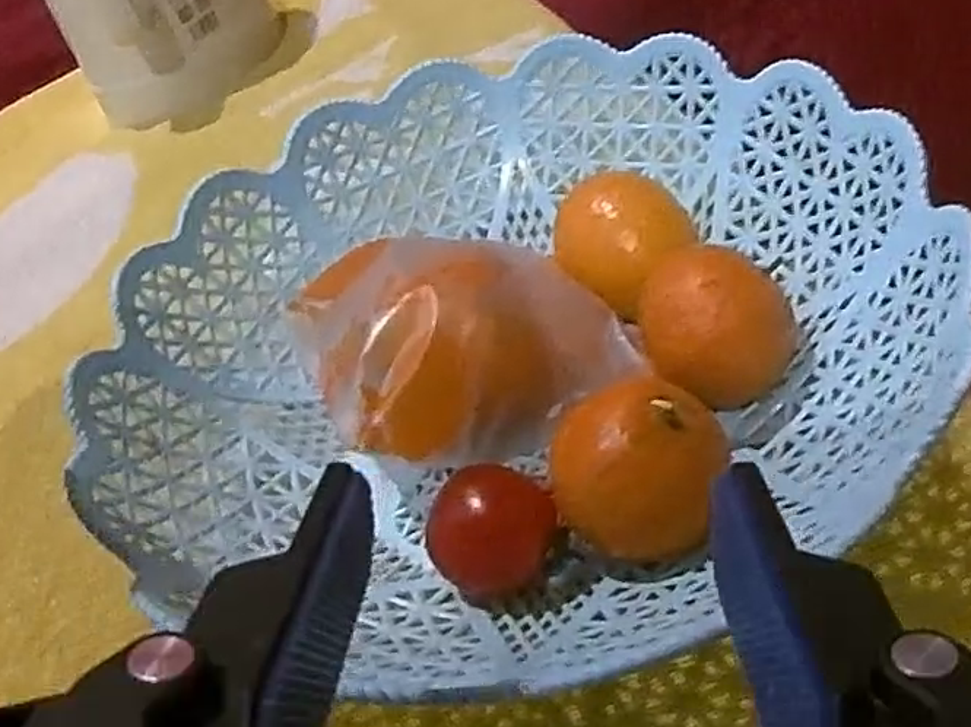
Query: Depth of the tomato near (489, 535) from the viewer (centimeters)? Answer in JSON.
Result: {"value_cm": 17.9}
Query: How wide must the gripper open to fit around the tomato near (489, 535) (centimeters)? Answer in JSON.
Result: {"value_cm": 2.6}
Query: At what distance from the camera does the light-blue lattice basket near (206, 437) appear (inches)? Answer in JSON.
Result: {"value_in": 8.6}
